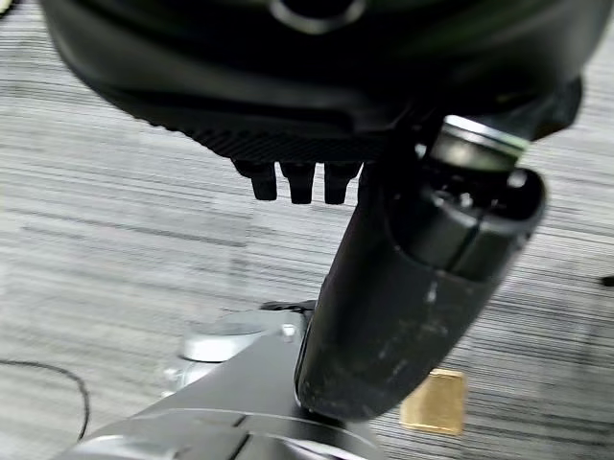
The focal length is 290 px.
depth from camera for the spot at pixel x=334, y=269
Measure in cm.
7.0 cm.

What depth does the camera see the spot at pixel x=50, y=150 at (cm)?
67.4 cm.

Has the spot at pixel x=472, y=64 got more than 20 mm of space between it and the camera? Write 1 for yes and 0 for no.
1

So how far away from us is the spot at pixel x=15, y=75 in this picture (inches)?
27.9 in.

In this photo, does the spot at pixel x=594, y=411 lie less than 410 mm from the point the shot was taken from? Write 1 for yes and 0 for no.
0

